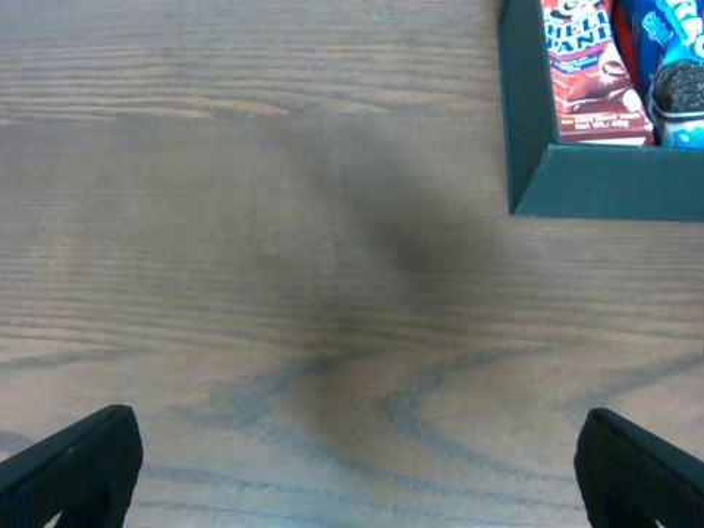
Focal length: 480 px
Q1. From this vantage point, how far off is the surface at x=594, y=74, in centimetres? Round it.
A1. Roughly 29 cm from the viewpoint.

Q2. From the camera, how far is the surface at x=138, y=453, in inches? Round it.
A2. Estimated at 4 in.

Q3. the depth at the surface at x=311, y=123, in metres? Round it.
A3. Close to 0.36 m.

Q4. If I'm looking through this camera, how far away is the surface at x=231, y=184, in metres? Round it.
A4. I'd say 0.34 m.

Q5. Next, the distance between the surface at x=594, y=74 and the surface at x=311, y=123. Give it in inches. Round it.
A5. Just about 8 in.

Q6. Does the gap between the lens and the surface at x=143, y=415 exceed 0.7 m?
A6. No.

